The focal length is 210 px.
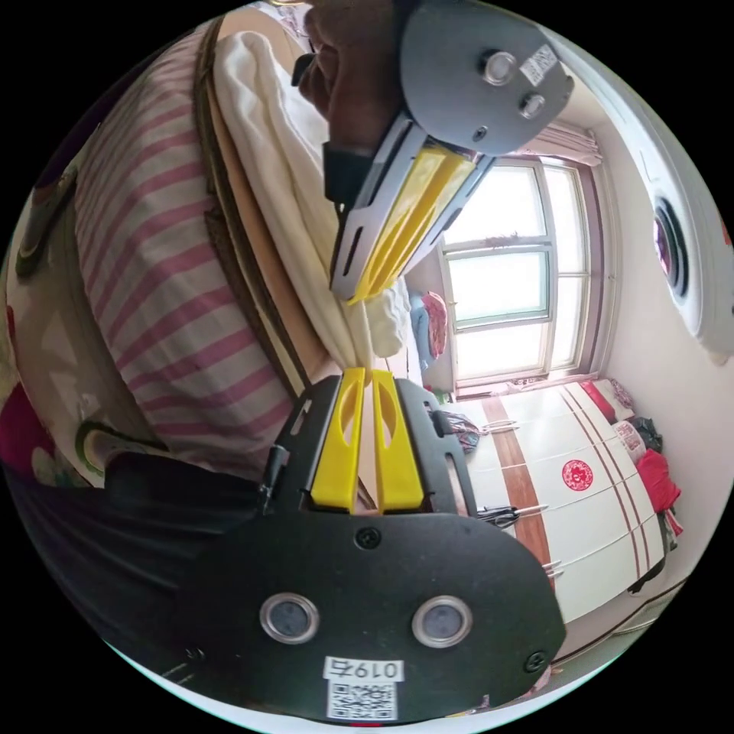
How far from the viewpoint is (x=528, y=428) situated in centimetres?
219.5

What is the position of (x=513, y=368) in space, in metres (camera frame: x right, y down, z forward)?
(2.468, -0.109, 3.201)

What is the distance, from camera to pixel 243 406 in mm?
236

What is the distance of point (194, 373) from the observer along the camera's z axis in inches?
8.00

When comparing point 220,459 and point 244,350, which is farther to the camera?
point 220,459

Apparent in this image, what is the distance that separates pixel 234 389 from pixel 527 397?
3495 millimetres

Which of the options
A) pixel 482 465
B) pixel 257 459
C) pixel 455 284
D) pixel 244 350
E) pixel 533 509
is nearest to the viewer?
pixel 244 350

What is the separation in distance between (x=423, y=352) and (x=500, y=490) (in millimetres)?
1625

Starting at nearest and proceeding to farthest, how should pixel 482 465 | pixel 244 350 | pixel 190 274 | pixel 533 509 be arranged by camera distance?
pixel 190 274 < pixel 244 350 < pixel 533 509 < pixel 482 465

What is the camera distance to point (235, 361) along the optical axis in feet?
0.705

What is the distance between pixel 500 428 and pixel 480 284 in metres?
1.927

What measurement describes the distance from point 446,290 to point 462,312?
1.671 ft

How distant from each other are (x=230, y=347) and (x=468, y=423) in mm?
2570

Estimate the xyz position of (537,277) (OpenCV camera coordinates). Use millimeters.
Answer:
(2472, -1420, 2391)

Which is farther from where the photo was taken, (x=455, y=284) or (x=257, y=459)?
(x=455, y=284)

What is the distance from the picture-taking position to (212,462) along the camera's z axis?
33.2cm

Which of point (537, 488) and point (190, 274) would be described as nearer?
point (190, 274)

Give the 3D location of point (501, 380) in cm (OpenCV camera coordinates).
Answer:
(219.5, 8.3, 316.4)

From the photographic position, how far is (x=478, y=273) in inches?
99.57

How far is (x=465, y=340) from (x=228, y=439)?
10.794 ft

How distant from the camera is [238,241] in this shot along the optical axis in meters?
0.160

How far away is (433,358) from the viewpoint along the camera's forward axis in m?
2.371

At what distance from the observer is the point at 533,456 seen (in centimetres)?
186.3
